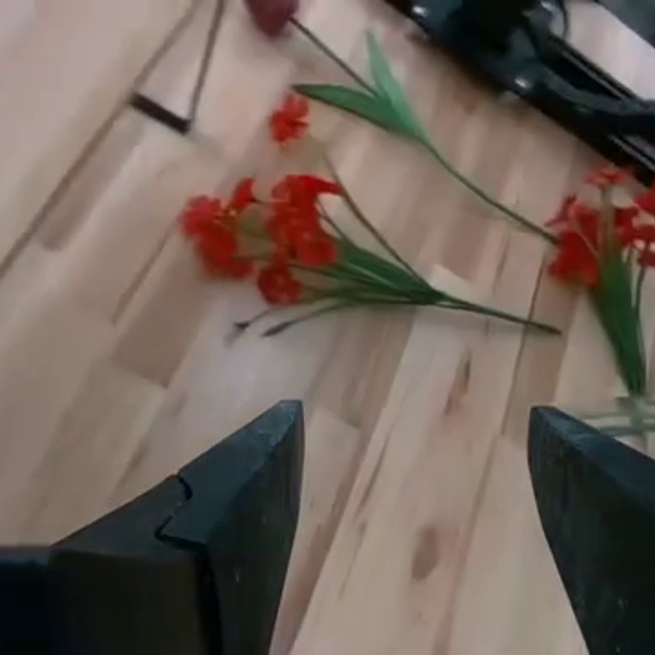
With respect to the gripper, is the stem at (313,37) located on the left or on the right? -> Left, I think.
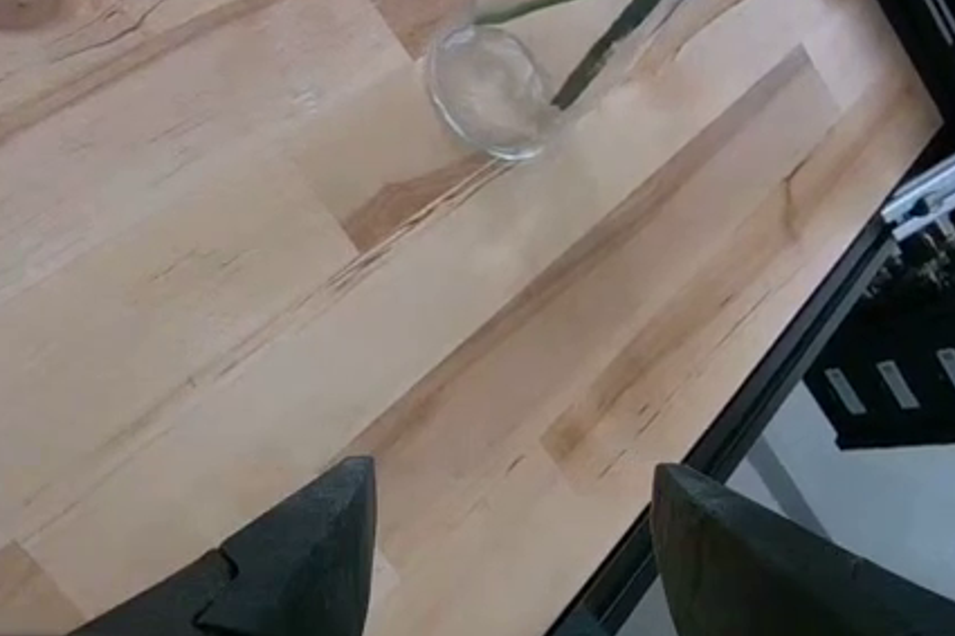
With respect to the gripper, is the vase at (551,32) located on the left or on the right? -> Right, I think.
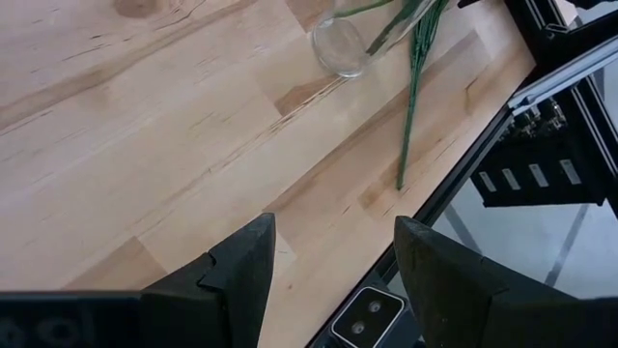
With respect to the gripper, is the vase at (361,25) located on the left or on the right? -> Right, I think.
